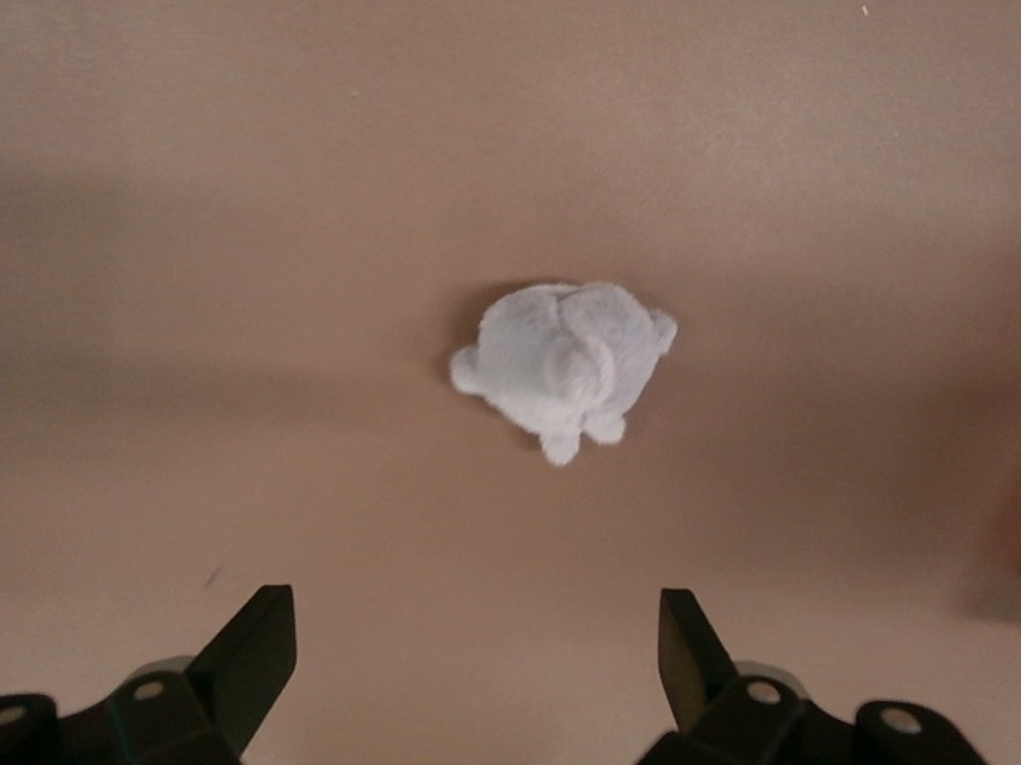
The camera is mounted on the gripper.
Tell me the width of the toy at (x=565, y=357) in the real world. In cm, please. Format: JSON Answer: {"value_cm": 8.9}
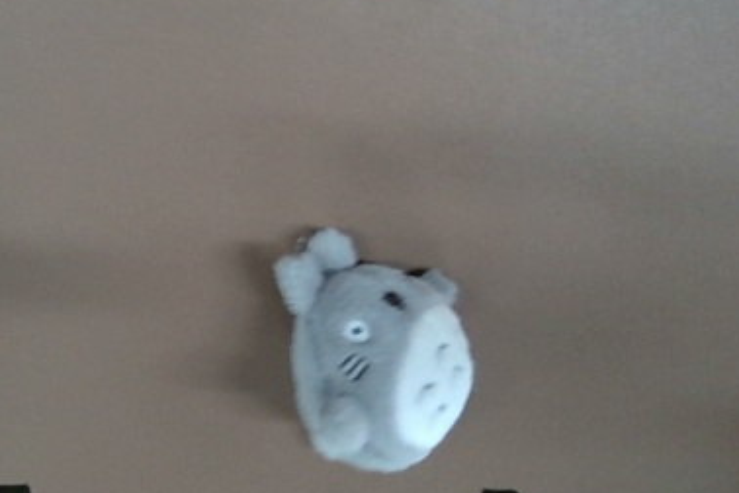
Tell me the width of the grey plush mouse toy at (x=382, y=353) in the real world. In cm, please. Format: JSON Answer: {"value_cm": 7.9}
